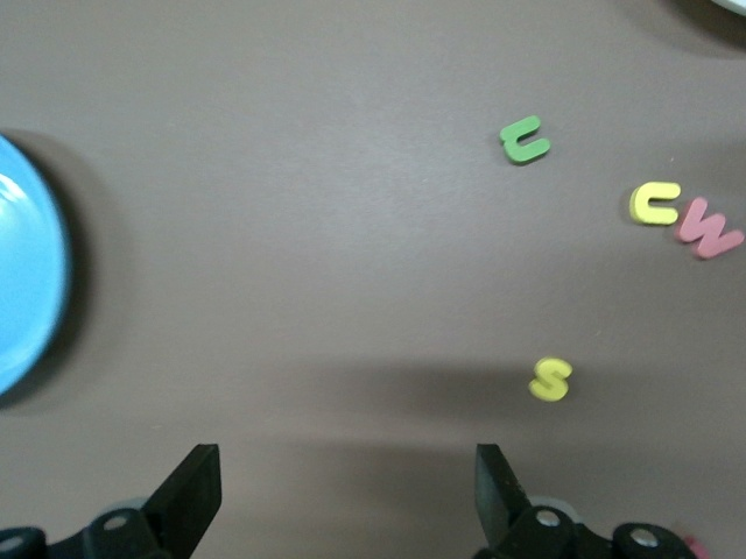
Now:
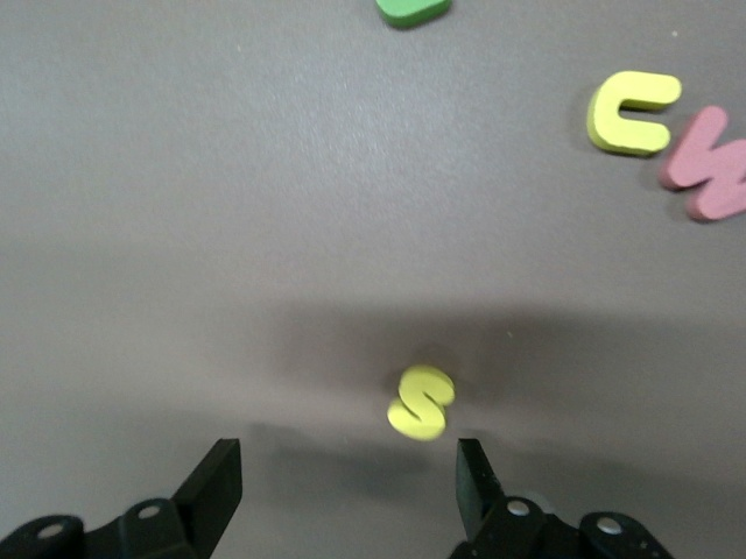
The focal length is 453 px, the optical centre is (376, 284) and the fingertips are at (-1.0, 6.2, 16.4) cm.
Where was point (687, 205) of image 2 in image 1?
[692, 251]
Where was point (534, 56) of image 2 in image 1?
[596, 176]
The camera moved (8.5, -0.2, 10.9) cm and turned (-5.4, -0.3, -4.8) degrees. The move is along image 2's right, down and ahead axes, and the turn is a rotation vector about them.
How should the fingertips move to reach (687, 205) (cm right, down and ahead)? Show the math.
Same point in image 1: (692, 251)
Lens distortion: small
With the camera's turn undone = (692, 251) rotated by (5.4, 0.3, 4.8) degrees = (702, 235)
Shift in y = 235 − 205 = 30 px
Pixels from centre = 235 − 284 = -49 px
Depth = (focal length × move down − pixels from centre × move ahead) ÷ shift = (453 × (-0.2) − (-49) × 10.9) ÷ 30 = (-90.6 − (-534.1)) ÷ 30 = 443.5 ÷ 30 = 14.8 cm
Right of the camera = (x − centre x) × depth ÷ focal length = (687 − 376) × 14.8 ÷ 453 = 10.2 cm
Down from the camera = (y − centre y) × depth ÷ focal length = (205 − 284) × 14.8 ÷ 453 = -2.6 cm
Offset = (right, down, depth) − fingertips = (10.2, -2.6, 14.8) − (-1.0, 6.2, 16.4) = (11.2, -8.8, -1.6) cm
Between the fingers? no
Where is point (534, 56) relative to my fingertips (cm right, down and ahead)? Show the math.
Same point in image 1: (596, 176)
Lens distortion: small
With the camera's turn undone = (596, 176) rotated by (5.4, 0.3, 4.8) degrees = (615, 149)
Shift in y = 149 − 56 = 93 px
Pixels from centre = 149 − 284 = -135 px
Depth = (focal length × move down − pixels from centre × move ahead) ÷ shift = (453 × (-0.2) − (-135) × 10.9) ÷ 93 = (-90.6 − (-1471.5)) ÷ 93 = 1380.9 ÷ 93 = 14.8 cm
Right of the camera = (x − centre x) × depth ÷ focal length = (534 − 376) × 14.8 ÷ 453 = 5.2 cm
Down from the camera = (y − centre y) × depth ÷ focal length = (56 − 284) × 14.8 ÷ 453 = -7.4 cm
Offset = (right, down, depth) − fingertips = (5.2, -7.4, 14.8) − (-1.0, 6.2, 16.4) = (6.2, -13.6, -1.6) cm
Between the fingers? no
